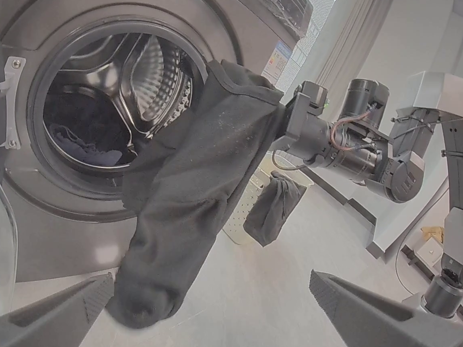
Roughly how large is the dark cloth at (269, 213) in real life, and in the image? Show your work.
Actual size ≈ 26.4 cm
Opposite edges: (255, 240), (290, 178)
Size in the image = √((290 − 255)² + (240 − 178)²) = 71 px
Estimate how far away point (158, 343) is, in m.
0.427
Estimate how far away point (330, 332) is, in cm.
62.5
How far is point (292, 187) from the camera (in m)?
0.714
